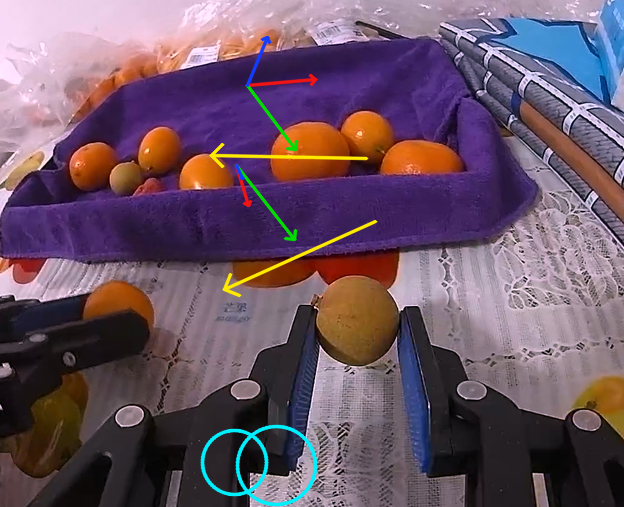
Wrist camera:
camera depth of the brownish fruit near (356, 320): 4.2 inches
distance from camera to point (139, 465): 2.4 inches
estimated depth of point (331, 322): 4.3 inches
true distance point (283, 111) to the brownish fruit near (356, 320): 9.0 inches
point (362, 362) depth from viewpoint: 4.3 inches
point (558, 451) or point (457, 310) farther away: point (457, 310)
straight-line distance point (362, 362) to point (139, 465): 2.7 inches
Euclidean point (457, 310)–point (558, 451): 3.7 inches
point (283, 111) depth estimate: 11.4 inches
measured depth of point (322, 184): 6.5 inches
